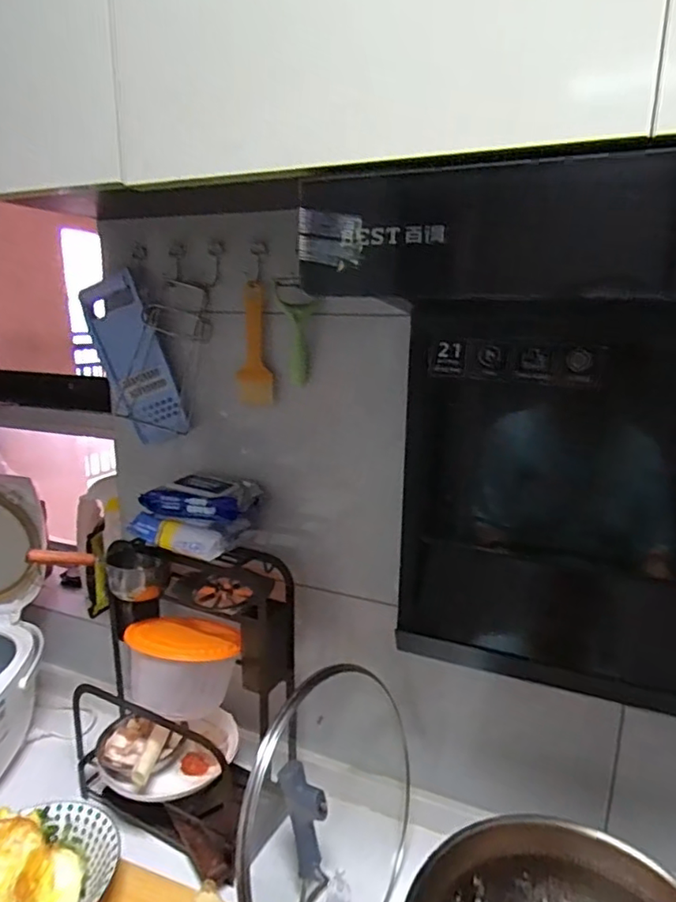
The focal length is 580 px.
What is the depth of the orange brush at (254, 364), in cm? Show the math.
Edges: (254, 281), (254, 405)
True size across the view ≈ 18.0 cm
Size in the image = 405 − 281 = 124 px
Distance from the camera = focal length × true size / size in the image = 580 × 18.0 / 124 = 84.2 cm
